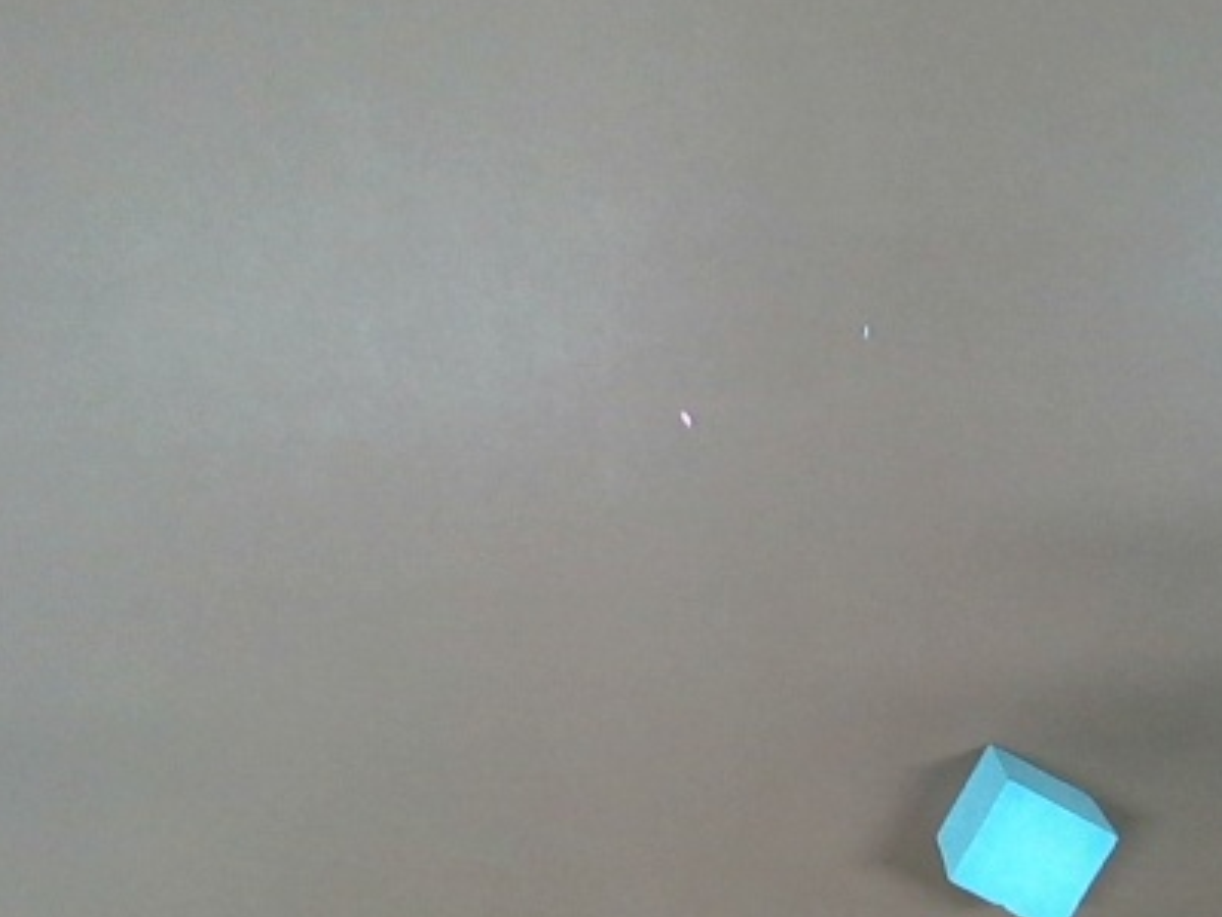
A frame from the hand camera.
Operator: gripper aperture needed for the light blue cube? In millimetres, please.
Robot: 81 millimetres
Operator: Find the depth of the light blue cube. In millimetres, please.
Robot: Roughly 578 millimetres.
